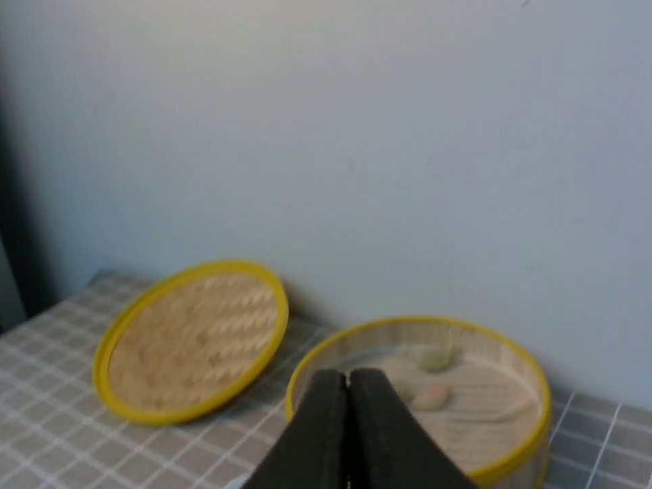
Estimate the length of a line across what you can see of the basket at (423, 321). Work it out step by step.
Actual size ≈ 26.5 cm
Opposite edges: (313, 348), (550, 431)
Apparent size = √((550 - 313)² + (431 - 348)²) = 251 px
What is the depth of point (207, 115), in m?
0.832
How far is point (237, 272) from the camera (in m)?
0.924
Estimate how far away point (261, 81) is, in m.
0.753
